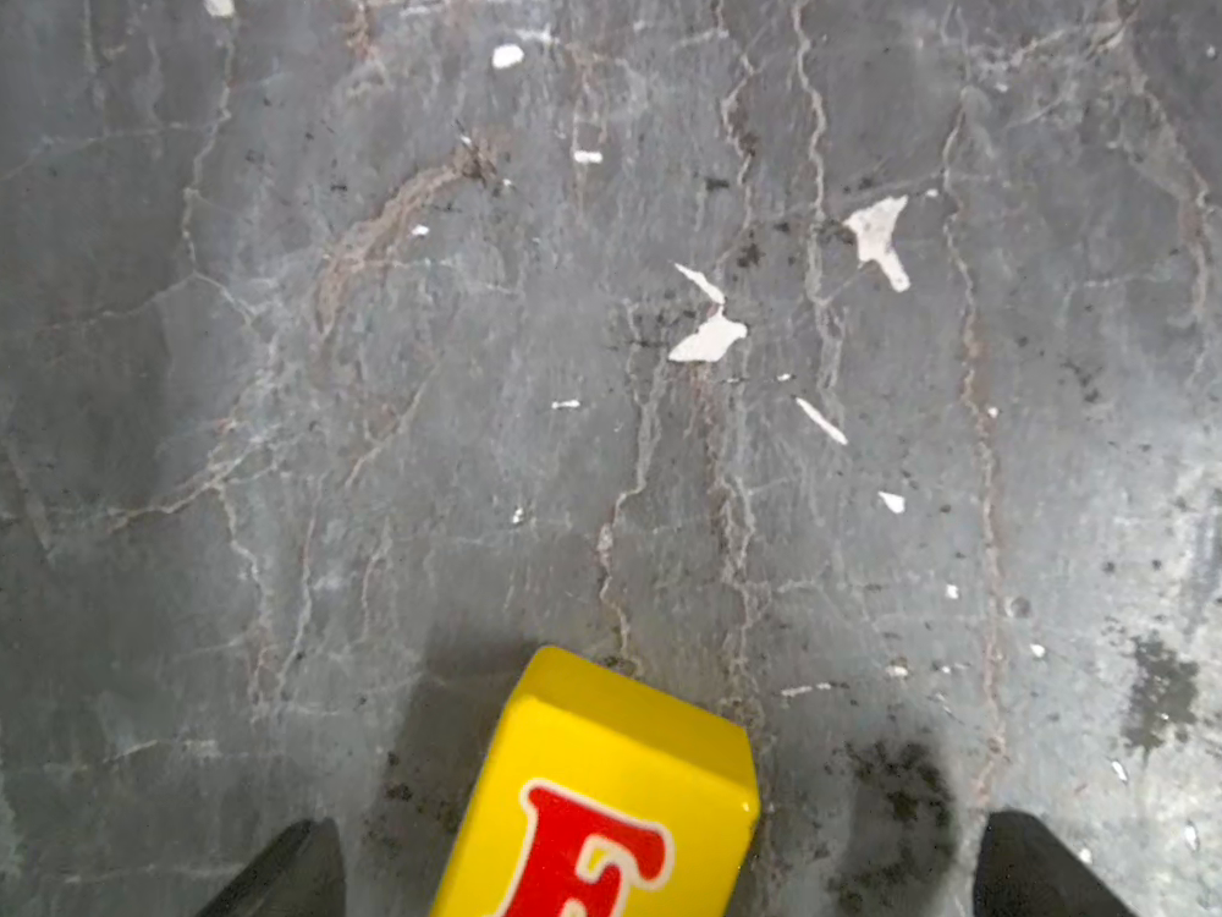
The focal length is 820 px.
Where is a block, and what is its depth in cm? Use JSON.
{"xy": [601, 845], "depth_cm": 8.4}
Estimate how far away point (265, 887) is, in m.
0.081
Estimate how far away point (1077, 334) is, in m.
0.101
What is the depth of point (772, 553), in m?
0.102
